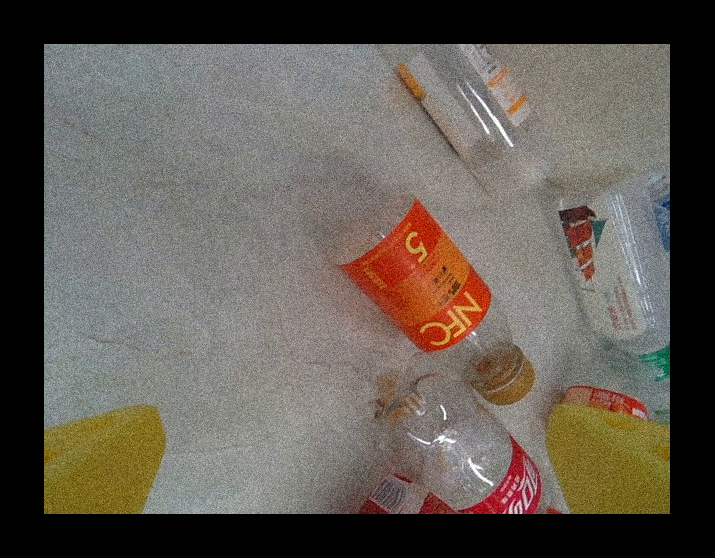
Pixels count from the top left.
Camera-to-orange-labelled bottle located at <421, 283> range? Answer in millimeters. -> 200 millimetres
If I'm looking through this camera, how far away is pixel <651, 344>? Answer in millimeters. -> 314 millimetres
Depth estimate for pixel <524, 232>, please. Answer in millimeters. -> 330 millimetres
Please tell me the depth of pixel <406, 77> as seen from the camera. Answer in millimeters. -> 277 millimetres
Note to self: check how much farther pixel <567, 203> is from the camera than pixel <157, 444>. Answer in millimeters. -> 222 millimetres
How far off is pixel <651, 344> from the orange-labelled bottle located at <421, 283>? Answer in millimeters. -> 246 millimetres
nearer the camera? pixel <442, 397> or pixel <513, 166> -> Pixel <442, 397>
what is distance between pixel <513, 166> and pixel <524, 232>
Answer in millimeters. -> 76 millimetres
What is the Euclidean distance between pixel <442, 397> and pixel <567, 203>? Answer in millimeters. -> 213 millimetres
